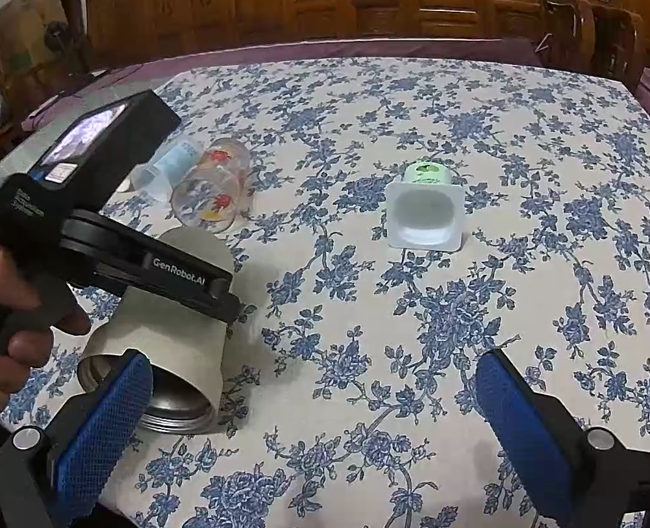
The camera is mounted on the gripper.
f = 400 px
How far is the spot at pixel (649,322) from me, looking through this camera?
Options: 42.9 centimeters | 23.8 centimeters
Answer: 23.8 centimeters
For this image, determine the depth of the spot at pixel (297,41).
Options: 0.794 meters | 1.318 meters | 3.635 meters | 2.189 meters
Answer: 1.318 meters
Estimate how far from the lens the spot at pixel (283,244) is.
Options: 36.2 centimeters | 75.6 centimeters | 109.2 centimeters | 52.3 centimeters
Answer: 36.2 centimeters
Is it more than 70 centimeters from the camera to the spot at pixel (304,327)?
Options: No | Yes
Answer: No
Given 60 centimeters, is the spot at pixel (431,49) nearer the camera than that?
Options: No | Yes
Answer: No
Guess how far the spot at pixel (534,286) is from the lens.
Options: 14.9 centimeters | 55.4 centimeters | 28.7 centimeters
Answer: 28.7 centimeters
